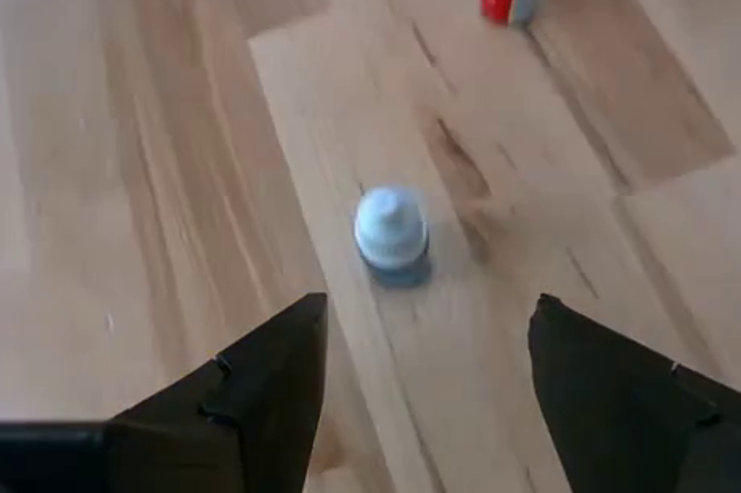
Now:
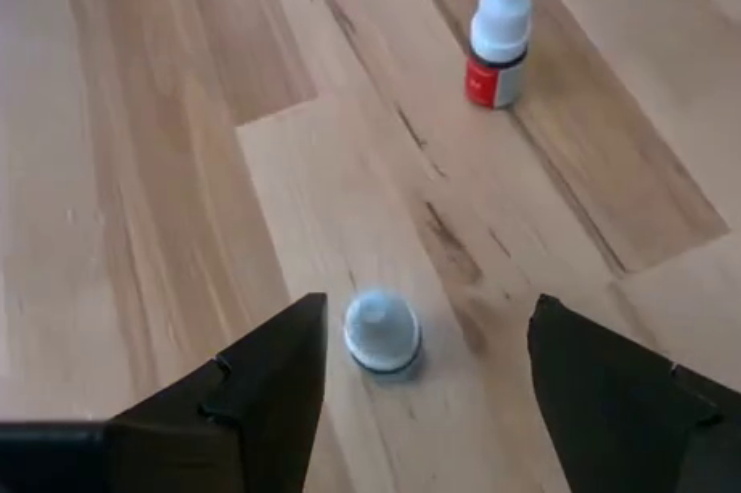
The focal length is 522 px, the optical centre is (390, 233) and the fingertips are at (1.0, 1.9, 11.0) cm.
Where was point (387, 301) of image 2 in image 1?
[396, 198]
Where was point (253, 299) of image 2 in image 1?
[265, 213]
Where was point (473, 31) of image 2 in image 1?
out of view
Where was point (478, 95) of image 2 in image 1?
[492, 11]
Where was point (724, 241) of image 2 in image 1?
[730, 163]
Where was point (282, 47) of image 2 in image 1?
out of view
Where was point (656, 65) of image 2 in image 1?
out of view
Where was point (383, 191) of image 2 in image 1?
[394, 108]
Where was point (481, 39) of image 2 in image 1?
out of view
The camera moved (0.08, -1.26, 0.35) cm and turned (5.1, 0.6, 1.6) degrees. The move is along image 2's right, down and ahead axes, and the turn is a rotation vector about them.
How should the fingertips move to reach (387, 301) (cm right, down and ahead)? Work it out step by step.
Match in image 1: (396, 198)
Lens distortion: small
With the camera's turn undone = (396, 198) rotated by (-5.1, -0.6, -1.6) degrees = (390, 244)
Disparity in y = 244 - 301 = -57 px
Pixels from centre = 244 - 233 = 11 px
Depth = (focal length × move down - pixels from centre × move ahead) / disparity = (522 × (-1.26) - 11 × 0.35) / (-57) = (-657.72 - 3.85) / (-57) = -661.57 / (-57) = 11.6 cm
Right of the camera = (x - centre x) × depth / focal length = (387 - 390) × 11.6 / 522 = -0.1 cm
Down from the camera = (y - centre y) × depth / focal length = (301 - 233) × 11.6 / 522 = 1.5 cm
From the fingertips = (right, down, depth) - fingertips = (-0.1, 1.5, 11.6) - (1.0, 1.9, 11.0) = (-1.1, -0.4, 0.6) cm
Between the fingers? maybe
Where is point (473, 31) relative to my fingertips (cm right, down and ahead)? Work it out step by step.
Match in image 1: out of view, so can't triangulate
Estimated depth ≈ 15.6 cm
Right of the camera = (x - centre x) × depth / focal length = (473 - 390) × 15.6 / 522 = 2.5 cm
Down from the camera = (y - centre y) × depth / focal length = (31 - 233) × 15.6 / 522 = -6.0 cm
From the fingertips = (right, down, depth) - fingertips = (2.5, -6.0, 15.6) - (1.0, 1.9, 11.0) = (1.5, -7.9, 4.6) cm
Between the fingers? no
